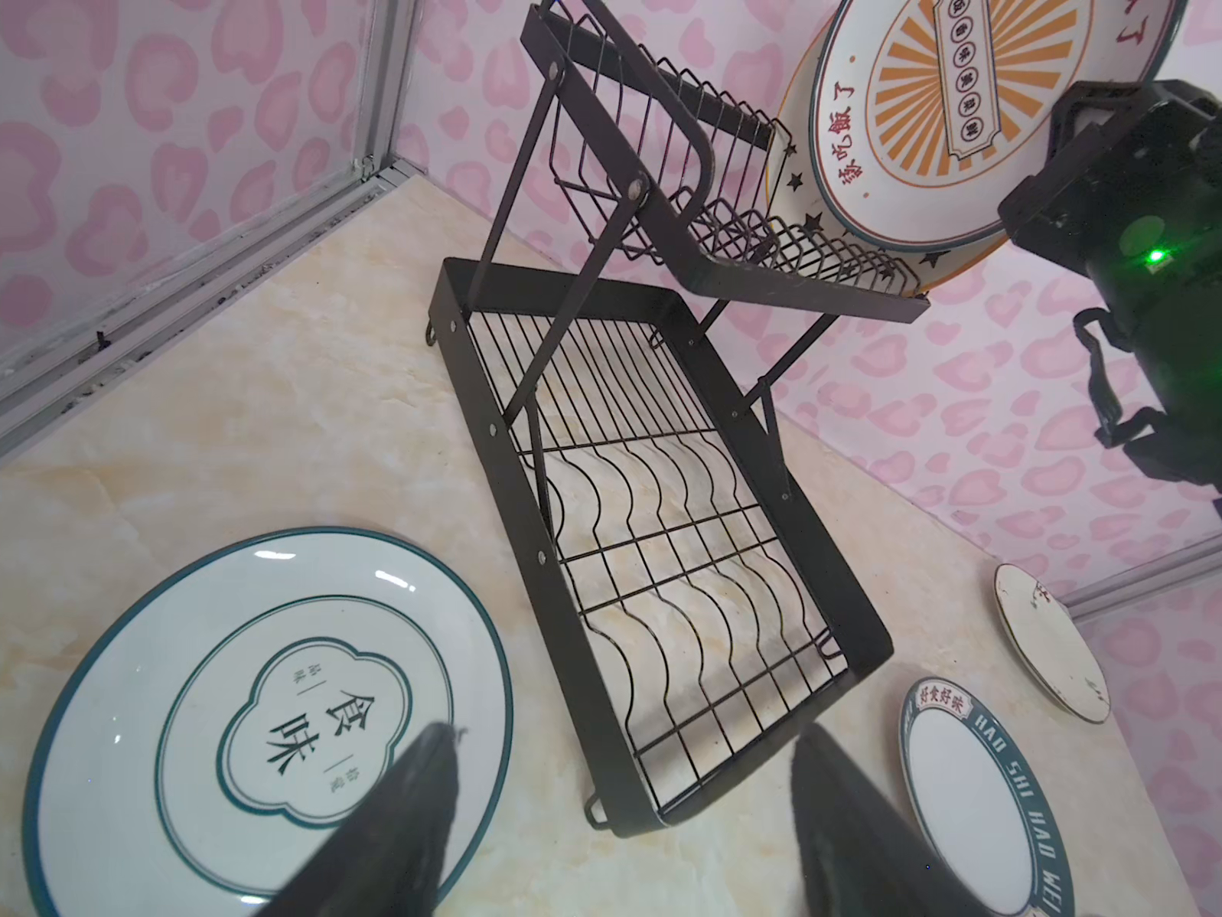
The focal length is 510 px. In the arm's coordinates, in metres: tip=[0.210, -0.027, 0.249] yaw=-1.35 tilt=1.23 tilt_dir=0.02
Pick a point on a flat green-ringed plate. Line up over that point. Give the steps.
Flat green-ringed plate: pixel (142, 676)
Going straight down, the gripper lands at: (370, 869)
Gap right in the image: about -0.122 m
Gap up in the image: about 0.064 m
Image right, in the arm's axes = (cos(yaw), sin(yaw)) = (cos(-1.35), sin(-1.35)) = (0.219, -0.976)
Image up, in the arm's axes = (-sin(yaw), cos(yaw)) = (0.976, 0.219)
Move = gap right * image right + gap up * image up = -0.122 * (0.219, -0.976) + 0.064 * (0.976, 0.219) = (0.036, 0.133) m
Goal = tip + move = (0.210, -0.027) + (0.036, 0.133) = (0.246, 0.106) m
Length of the move = sqrt(0.036^2 + 0.133^2) = 0.138 m
Lined up already (within 0.02 m)? 0.138 >= 0.02, so no
